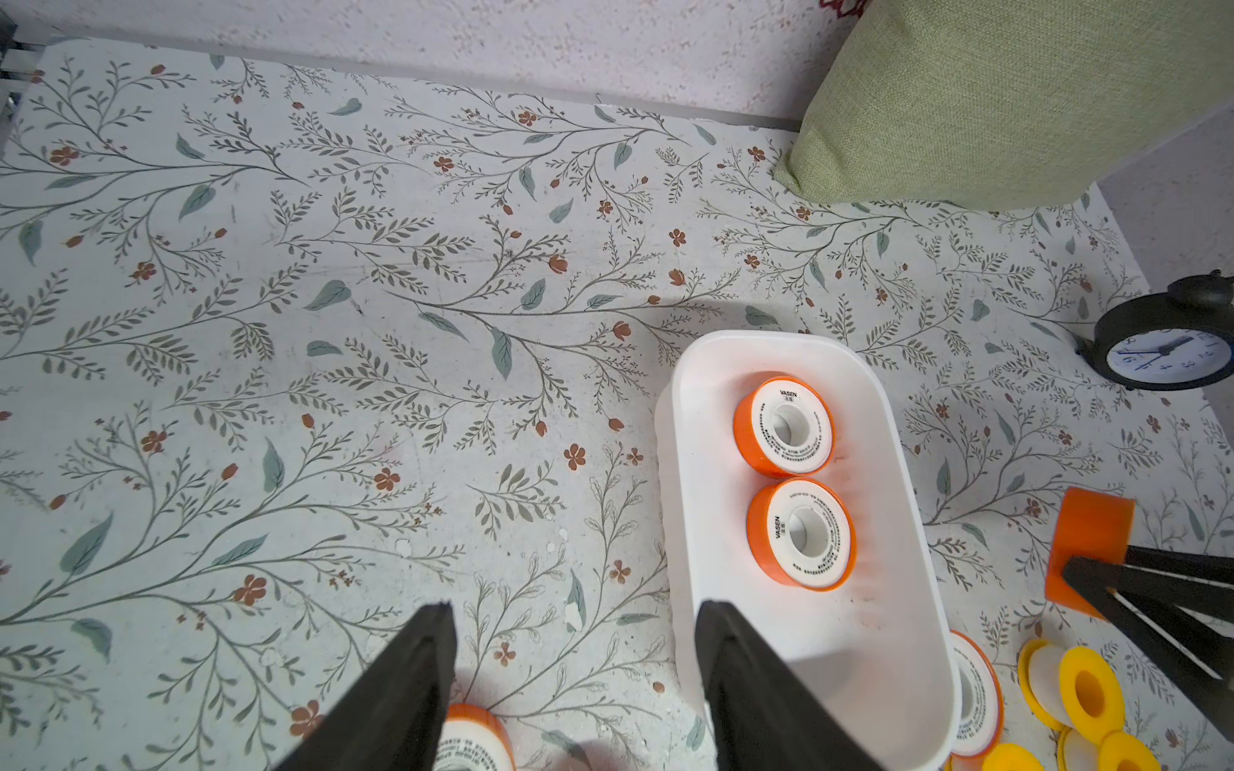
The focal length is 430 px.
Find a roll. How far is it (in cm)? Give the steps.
Location: (781, 421)
Endpoints: (753, 392), (817, 470)
Size in the image = √((817 − 753)² + (470 − 392)²) = 101 px
Actual size ≈ 7.1 cm
Depth = focal length × actual size ÷ size in the image = 430 × 7.1 ÷ 101 = 30.2 cm
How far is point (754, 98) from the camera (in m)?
0.47
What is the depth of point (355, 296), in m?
0.31
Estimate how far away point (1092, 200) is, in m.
0.53
